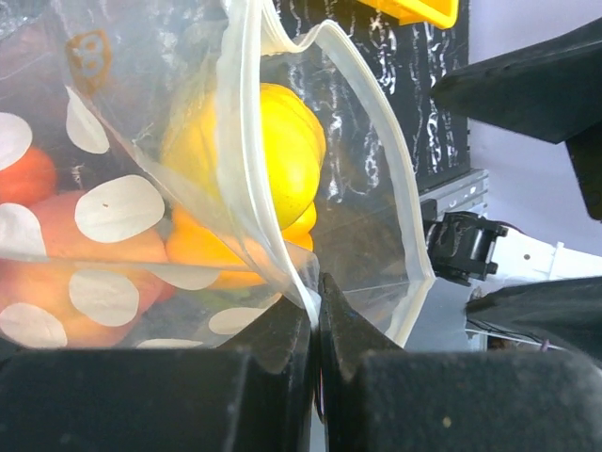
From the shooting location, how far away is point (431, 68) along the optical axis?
0.592m

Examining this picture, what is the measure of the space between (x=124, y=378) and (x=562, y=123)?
178 millimetres

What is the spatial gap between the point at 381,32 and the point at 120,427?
553 millimetres

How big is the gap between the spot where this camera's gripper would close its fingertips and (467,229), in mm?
391

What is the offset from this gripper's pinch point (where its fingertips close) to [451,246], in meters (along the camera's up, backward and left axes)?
(-0.006, -0.343, -0.180)

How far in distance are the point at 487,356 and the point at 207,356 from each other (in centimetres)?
2.3

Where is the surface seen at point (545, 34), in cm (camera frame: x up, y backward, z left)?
(30.4, -62.3, -38.8)

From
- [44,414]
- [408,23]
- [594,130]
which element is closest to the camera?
[44,414]

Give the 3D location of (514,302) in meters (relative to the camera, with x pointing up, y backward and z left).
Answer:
(-0.020, -0.104, -0.056)

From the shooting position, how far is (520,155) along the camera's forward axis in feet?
2.307

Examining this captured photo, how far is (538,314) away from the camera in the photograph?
0.103 metres

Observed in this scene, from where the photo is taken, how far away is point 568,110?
147mm

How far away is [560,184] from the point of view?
668 millimetres

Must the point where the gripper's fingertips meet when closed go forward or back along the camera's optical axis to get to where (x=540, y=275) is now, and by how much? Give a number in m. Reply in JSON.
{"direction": "forward", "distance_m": 0.297}

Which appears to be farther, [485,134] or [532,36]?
[485,134]

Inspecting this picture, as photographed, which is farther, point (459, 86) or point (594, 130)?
point (594, 130)

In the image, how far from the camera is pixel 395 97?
54.6 centimetres

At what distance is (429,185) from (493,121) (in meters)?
0.511

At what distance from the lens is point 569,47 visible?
124mm

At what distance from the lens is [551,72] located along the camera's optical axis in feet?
0.429

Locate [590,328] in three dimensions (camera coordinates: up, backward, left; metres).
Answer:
(-0.032, -0.119, -0.089)

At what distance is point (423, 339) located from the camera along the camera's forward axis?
707 mm

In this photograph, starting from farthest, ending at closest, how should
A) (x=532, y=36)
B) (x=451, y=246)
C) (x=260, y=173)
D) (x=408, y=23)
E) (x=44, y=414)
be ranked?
(x=532, y=36) → (x=408, y=23) → (x=451, y=246) → (x=260, y=173) → (x=44, y=414)

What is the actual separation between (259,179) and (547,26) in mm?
739

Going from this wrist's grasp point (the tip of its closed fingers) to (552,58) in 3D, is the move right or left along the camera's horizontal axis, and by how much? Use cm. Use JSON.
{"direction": "right", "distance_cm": 7.5}

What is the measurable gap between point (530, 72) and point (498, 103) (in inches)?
0.60

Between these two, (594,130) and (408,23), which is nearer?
(594,130)
